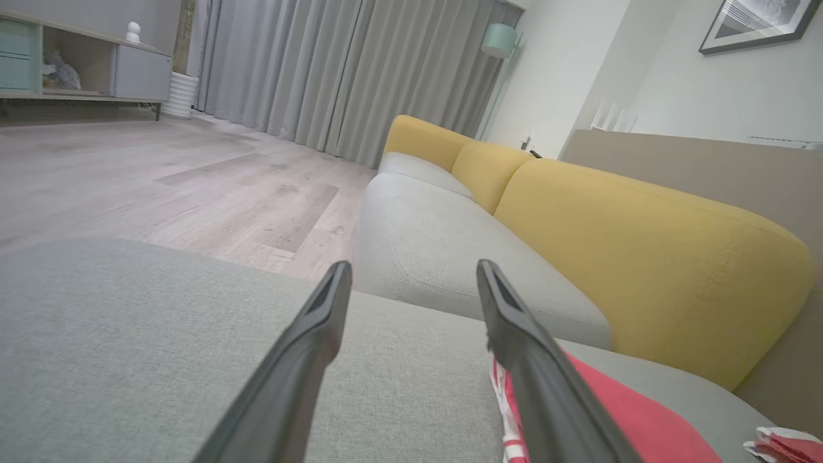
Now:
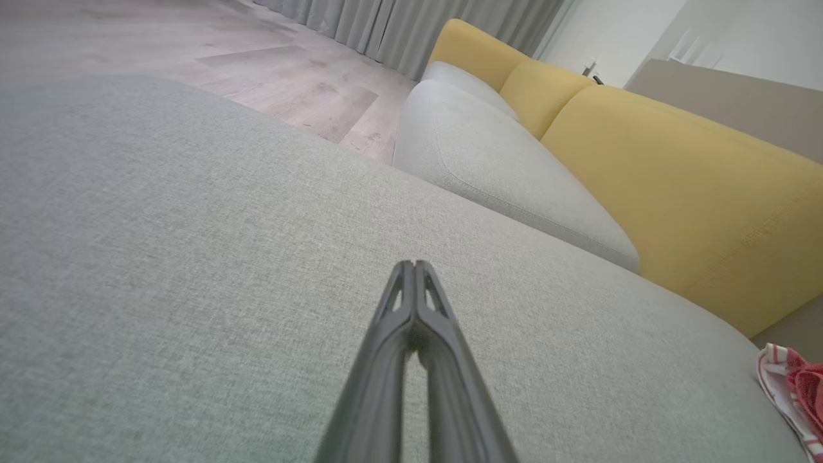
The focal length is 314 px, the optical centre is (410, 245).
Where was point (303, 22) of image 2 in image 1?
[264, 130]
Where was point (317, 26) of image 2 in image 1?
[277, 132]
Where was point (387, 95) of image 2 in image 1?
[348, 187]
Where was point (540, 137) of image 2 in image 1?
[493, 212]
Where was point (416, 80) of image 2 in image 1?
[374, 169]
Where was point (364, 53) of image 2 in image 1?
[323, 150]
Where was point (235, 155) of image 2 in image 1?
[158, 334]
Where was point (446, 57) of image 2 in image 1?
[398, 148]
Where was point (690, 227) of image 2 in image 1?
[648, 286]
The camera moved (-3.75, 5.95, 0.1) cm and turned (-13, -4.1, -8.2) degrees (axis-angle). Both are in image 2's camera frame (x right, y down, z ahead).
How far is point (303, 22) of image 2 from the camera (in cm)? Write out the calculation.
Same point in image 1: (264, 130)
Lens distortion: small
Without the rotation = (264, 130) rotated by (13, 4.1, 8.2) degrees = (299, 24)
Shift in x = 299 - 303 = -4 px, too small to triangulate
Depth ≈ 308.9 cm
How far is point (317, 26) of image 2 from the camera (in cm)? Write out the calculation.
Same point in image 1: (277, 132)
Lens distortion: small
Without the rotation = (277, 132) rotated by (13, 4.1, 8.2) degrees = (312, 29)
Shift in x = 312 - 317 = -5 px, too small to triangulate
Depth ≈ 310.6 cm
